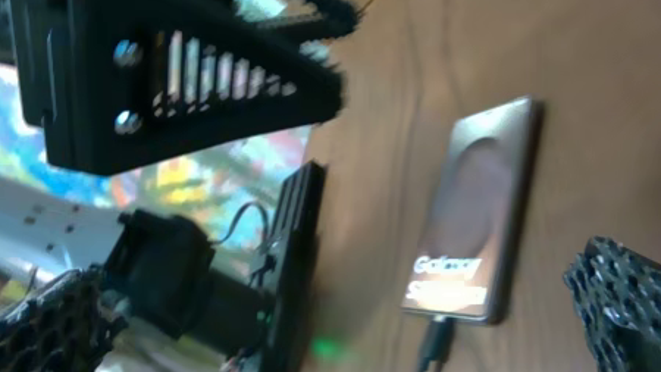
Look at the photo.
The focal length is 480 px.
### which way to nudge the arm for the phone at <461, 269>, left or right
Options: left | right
right

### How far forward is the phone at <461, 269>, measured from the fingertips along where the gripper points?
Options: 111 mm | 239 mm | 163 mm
163 mm

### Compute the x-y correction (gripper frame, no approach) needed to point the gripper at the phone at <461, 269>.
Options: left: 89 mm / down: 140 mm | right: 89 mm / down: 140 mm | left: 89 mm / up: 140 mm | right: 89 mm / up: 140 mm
right: 89 mm / down: 140 mm

